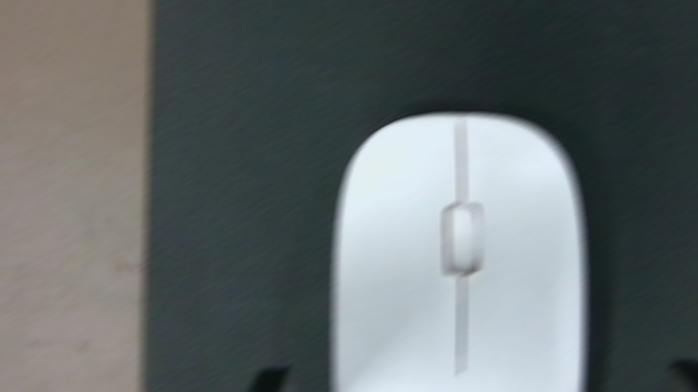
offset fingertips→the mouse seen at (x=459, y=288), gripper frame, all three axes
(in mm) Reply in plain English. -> It's 4 millimetres to the left, 25 millimetres up and 5 millimetres back.
